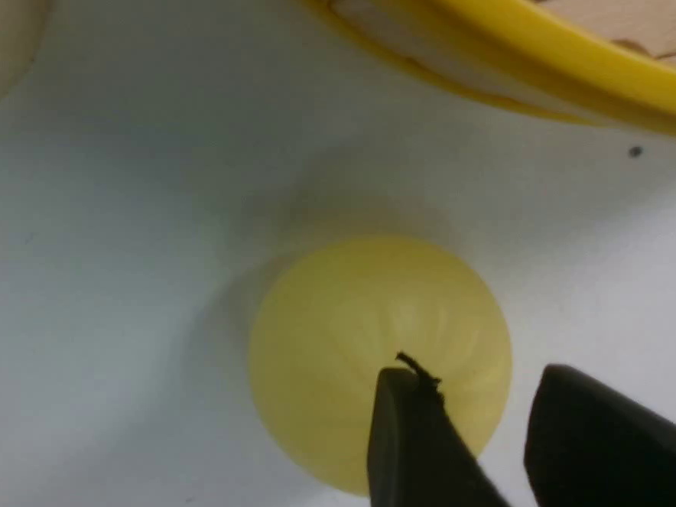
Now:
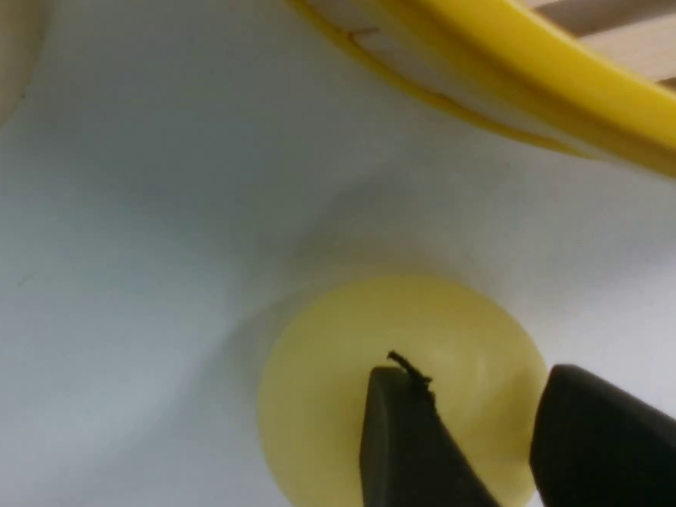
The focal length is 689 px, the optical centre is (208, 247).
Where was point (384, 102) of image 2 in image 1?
[363, 69]
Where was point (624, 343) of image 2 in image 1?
[584, 293]
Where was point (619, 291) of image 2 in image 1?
[578, 245]
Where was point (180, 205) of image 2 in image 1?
[177, 166]
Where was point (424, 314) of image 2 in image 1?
[399, 263]
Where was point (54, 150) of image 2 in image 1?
[60, 114]
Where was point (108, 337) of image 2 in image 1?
[110, 290]
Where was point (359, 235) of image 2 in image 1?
[340, 194]
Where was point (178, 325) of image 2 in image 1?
[175, 278]
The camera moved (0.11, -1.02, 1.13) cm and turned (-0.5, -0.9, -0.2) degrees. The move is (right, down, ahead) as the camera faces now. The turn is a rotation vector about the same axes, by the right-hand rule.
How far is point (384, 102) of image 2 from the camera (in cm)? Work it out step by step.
Same point in image 1: (363, 69)
Lens distortion: small
Corrected for the turn = (363, 69) rotated by (0.5, 0.9, 0.2) degrees = (375, 62)
Parallax in y = 62 − 102 = -40 px
Pixels from centre = 62 − 247 = -185 px
Depth = (focal length × move down − pixels from centre × move ahead) / parallax = (689 × (-1.02) − (-185) × 1.13) / (-40) = (-702.78 − (-209.05)) / (-40) = -493.73 / (-40) = 12.3 cm
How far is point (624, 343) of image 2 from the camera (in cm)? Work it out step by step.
Same point in image 1: (584, 293)
Lens distortion: small
Corrected for the turn = (584, 293) rotated by (0.5, 0.9, 0.2) degrees = (598, 289)
Parallax in y = 289 − 343 = -54 px
Pixels from centre = 289 − 247 = 42 px
Depth = (focal length × move down − pixels from centre × move ahead) / parallax = (689 × (-1.02) − 42 × 1.13) / (-54) = (-702.78 − 47.46) / (-54) = -750.24 / (-54) = 13.9 cm
